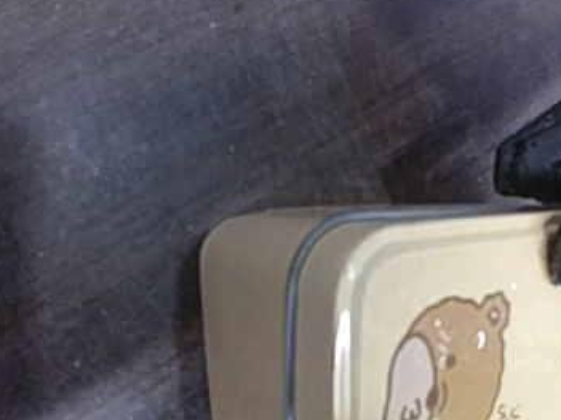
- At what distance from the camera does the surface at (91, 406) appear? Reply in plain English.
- About 12.1 centimeters from the camera.
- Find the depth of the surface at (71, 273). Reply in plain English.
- Looks like 12.0 centimeters.
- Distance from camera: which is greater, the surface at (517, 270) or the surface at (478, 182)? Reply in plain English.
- Probably the surface at (478, 182).
